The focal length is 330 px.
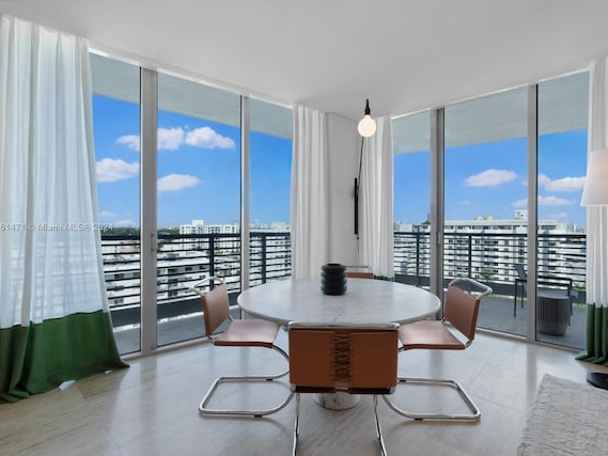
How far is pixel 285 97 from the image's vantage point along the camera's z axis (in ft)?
12.2

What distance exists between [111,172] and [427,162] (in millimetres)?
3445

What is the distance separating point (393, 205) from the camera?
4293 mm

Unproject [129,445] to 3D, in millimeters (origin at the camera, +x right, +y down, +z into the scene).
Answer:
(-917, 1153, 1774)

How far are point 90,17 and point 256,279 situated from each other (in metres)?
2.93

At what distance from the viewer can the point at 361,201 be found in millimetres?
4522

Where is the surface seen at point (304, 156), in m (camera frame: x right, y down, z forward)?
(0.01, -0.87, 3.98)

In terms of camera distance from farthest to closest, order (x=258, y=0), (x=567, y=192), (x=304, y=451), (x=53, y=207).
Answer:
(x=567, y=192) > (x=53, y=207) > (x=258, y=0) > (x=304, y=451)

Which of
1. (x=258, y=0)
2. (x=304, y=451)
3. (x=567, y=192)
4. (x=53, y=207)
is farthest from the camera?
(x=567, y=192)

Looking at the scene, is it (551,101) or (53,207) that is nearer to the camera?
(53,207)

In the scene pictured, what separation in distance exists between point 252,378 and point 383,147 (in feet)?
10.5

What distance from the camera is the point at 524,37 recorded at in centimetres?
237

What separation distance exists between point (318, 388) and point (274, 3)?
2.27 metres

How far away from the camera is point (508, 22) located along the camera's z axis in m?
2.20

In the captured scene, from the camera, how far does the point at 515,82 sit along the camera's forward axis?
3.15 m

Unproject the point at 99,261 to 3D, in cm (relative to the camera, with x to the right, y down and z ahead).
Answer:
(-160, 26, 265)

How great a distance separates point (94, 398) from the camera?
2.28m

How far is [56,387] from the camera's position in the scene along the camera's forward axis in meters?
2.43

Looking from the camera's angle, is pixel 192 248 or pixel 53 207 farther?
pixel 192 248

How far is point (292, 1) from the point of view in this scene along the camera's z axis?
6.81 feet

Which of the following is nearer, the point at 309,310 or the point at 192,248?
the point at 309,310

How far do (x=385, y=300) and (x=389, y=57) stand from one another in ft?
6.71

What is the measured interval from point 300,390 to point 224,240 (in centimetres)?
257
